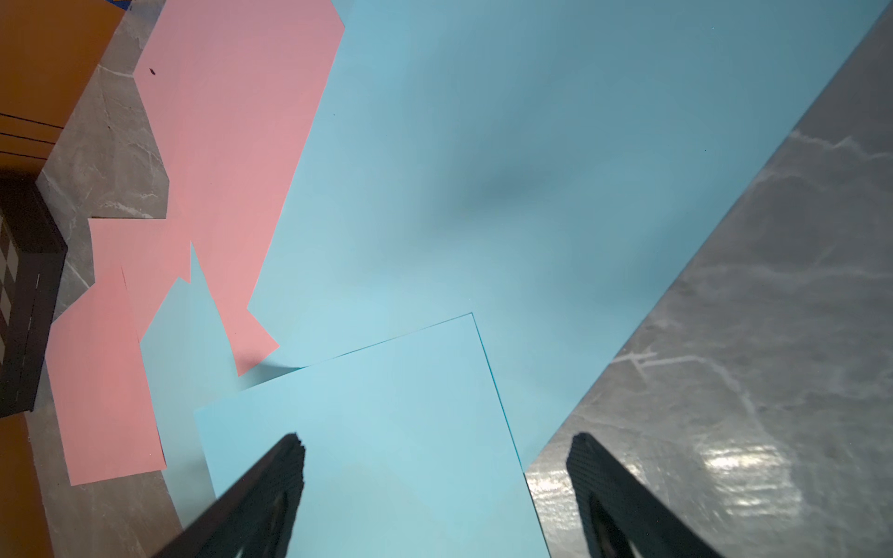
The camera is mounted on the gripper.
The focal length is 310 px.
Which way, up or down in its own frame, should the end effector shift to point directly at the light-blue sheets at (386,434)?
down
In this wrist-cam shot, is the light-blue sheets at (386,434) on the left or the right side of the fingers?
left
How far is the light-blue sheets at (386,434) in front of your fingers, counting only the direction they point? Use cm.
6.9 centimeters
